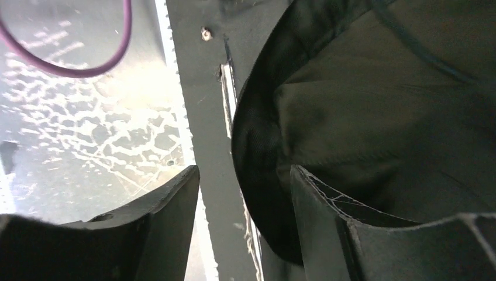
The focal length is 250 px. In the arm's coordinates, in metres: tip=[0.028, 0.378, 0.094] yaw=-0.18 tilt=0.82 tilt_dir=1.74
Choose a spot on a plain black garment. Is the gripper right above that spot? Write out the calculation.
Plain black garment: pixel (352, 111)
Where the gripper would land: (272, 151)
Offset right in the picture ~ 0.060 m
Offset up in the picture ~ 0.033 m
Picture right, in the arm's axes = (cos(yaw), sin(yaw)) = (cos(-0.18), sin(-0.18)) = (0.984, -0.179)
Picture up, in the arm's axes = (-sin(yaw), cos(yaw)) = (0.179, 0.984)
Move = offset right * picture right + offset up * picture up = 0.060 * (0.984, -0.179) + 0.033 * (0.179, 0.984) = (0.065, 0.022) m
Target = tip + move = (0.028, 0.378) + (0.065, 0.022) = (0.093, 0.400) m
Length of the move = sqrt(0.065**2 + 0.022**2) = 0.069 m
Lined up (within 0.02 m)? 0.069 >= 0.02, so no
